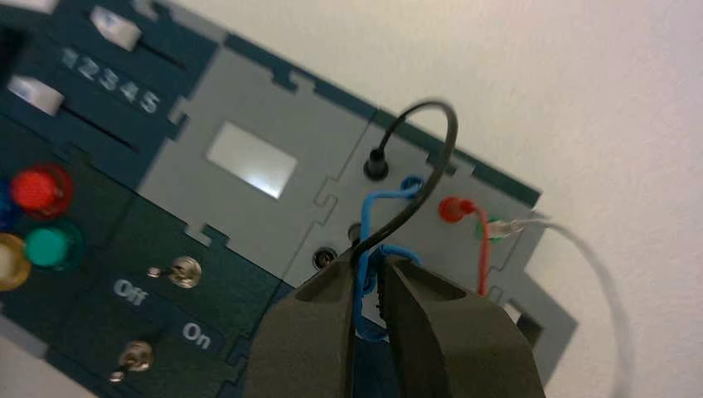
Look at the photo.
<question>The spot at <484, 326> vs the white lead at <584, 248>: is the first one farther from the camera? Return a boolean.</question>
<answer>False</answer>
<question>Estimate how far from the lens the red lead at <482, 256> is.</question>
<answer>7.4 in.</answer>
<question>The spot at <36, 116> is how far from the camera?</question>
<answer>8.3 in.</answer>
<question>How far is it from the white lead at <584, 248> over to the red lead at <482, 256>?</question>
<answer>2.4 in.</answer>
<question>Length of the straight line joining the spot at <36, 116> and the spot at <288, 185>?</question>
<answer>6.3 in.</answer>
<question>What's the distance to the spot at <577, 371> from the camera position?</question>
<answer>7.4 in.</answer>
